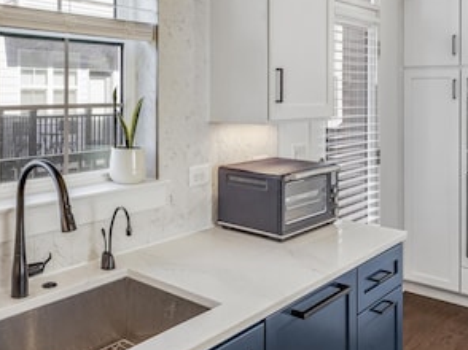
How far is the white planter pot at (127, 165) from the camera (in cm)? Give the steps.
Edges: (108, 167), (146, 167)
Physical size ≈ 13.8 cm
Size in pixels = 146 - 108 = 38 px
Focal length ≈ 540 px
Distance from the camera = focal length * physical size / size in pixels = 540 * 13.8 / 38 = 196.1 cm
